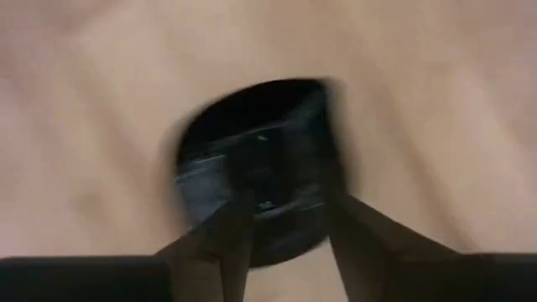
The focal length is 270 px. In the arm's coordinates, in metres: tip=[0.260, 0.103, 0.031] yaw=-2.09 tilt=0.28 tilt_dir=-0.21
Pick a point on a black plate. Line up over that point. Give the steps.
Black plate: pixel (256, 169)
Where the gripper would land: (292, 189)
Error right in the image ~ -0.017 m
Error up in the image ~ 0.009 m
Image right, in the arm's axes = (cos(yaw), sin(yaw)) = (cos(-2.09), sin(-2.09)) = (-0.496, -0.868)
Image up, in the arm's axes = (-sin(yaw), cos(yaw)) = (0.868, -0.496)
Move = error right * image right + error up * image up = -0.017 * (-0.496, -0.868) + 0.009 * (0.868, -0.496) = (0.016, 0.010) m
Target = tip + move = (0.260, 0.103) + (0.016, 0.010) = (0.276, 0.113) m
Distance to move = sqrt(0.016**2 + 0.010**2) = 0.019 m
Already lined up (within 0.02 m)? 0.019 < 0.02, so yes
